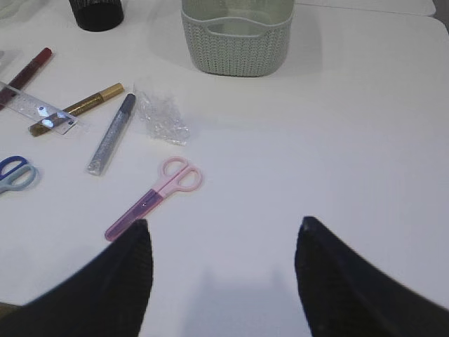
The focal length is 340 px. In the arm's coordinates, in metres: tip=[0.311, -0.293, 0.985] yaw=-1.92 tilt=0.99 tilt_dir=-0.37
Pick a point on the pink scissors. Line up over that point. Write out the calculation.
Pink scissors: pixel (154, 196)
Going straight down, the gripper lands at: (209, 318)
Offset right in the image ~ -0.061 m
Offset up in the image ~ 0.121 m
Image right, in the arm's axes = (cos(yaw), sin(yaw)) = (cos(-1.92), sin(-1.92)) = (-0.342, -0.940)
Image up, in the arm's axes = (-sin(yaw), cos(yaw)) = (0.940, -0.342)
Move = offset right * image right + offset up * image up = -0.061 * (-0.342, -0.940) + 0.121 * (0.940, -0.342) = (0.135, 0.016) m
Target = tip + move = (0.311, -0.293) + (0.135, 0.016) = (0.446, -0.277) m
Length of the move = sqrt(0.135**2 + 0.016**2) = 0.136 m
Lined up already (within 0.02 m)? 0.136 >= 0.02, so no
